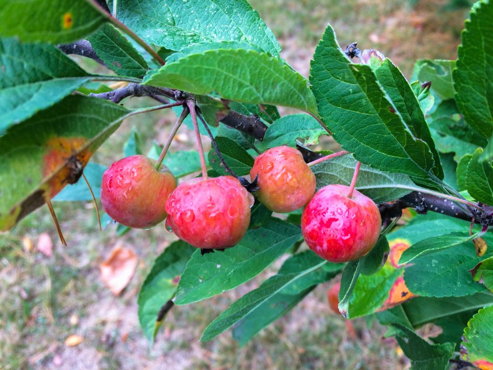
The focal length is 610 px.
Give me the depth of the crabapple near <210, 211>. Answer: 227 mm from the camera.
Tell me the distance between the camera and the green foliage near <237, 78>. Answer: I'd estimate 217 mm.
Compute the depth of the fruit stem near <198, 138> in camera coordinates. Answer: 235 mm.
